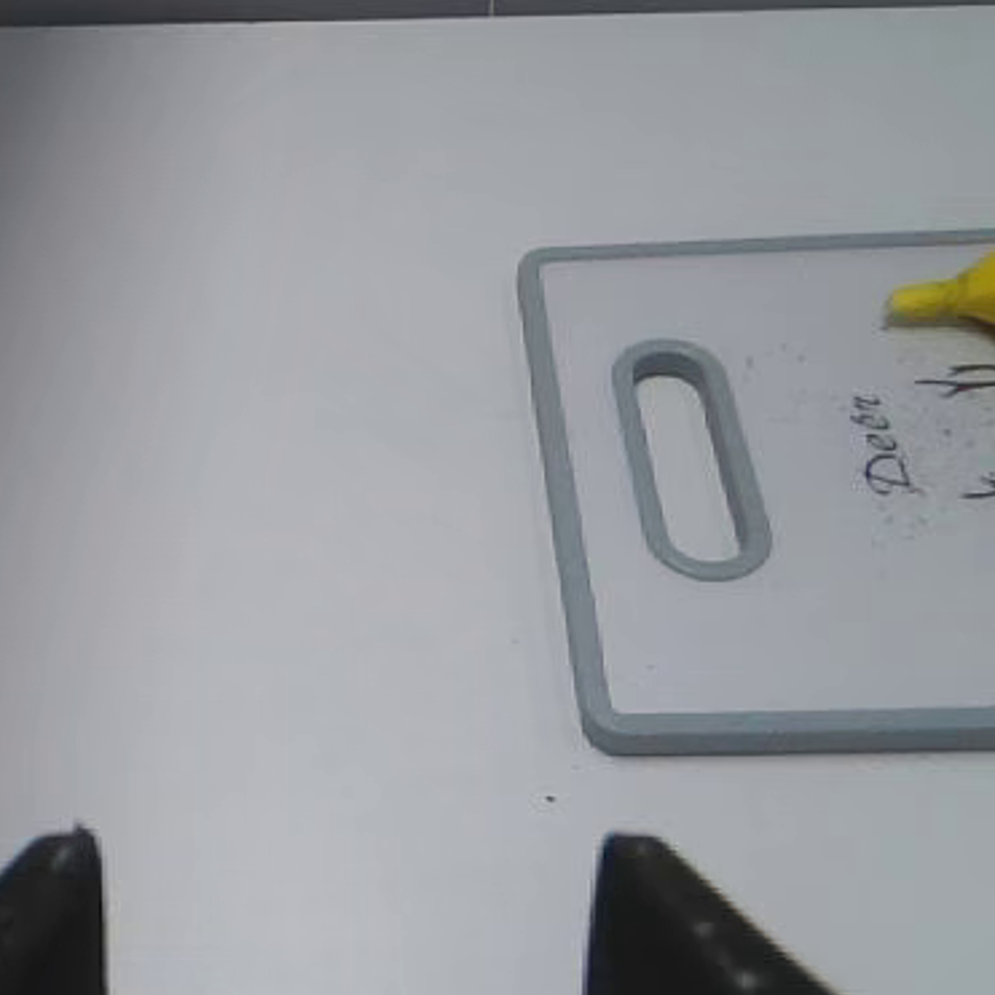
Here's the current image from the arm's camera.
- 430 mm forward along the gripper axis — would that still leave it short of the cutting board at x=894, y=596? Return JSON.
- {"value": false}
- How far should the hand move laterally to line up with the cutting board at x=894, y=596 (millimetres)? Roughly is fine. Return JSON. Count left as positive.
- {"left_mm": -174}
